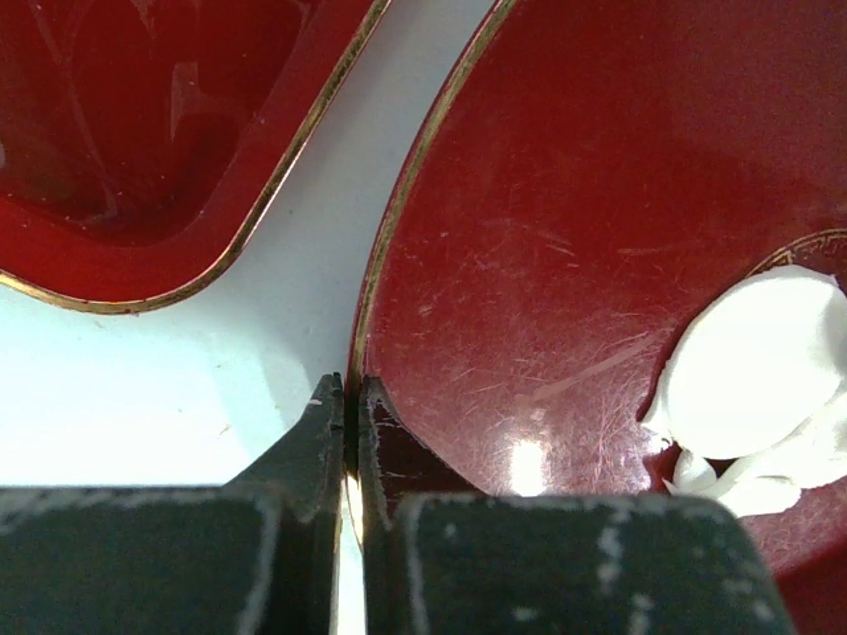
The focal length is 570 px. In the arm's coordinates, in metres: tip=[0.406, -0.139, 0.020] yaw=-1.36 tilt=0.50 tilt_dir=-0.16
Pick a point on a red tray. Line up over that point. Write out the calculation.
Red tray: pixel (667, 144)
Spot straight below the gripper: (351, 379)
Offset right in the picture ~ 0.082 m
Offset up in the picture ~ 0.060 m
Picture right, in the arm's axes = (cos(yaw), sin(yaw)) = (cos(-1.36), sin(-1.36)) = (0.209, -0.978)
Picture up, in the arm's axes = (-sin(yaw), cos(yaw)) = (0.978, 0.209)
Move = offset right * picture right + offset up * picture up = 0.082 * (0.209, -0.978) + 0.060 * (0.978, 0.209) = (0.076, -0.068) m
Target = tip + move = (0.406, -0.139) + (0.076, -0.068) = (0.482, -0.207) m
Distance to move = sqrt(0.076**2 + (-0.068)**2) = 0.102 m
Already lined up (within 0.02 m)? 0.102 >= 0.02, so no
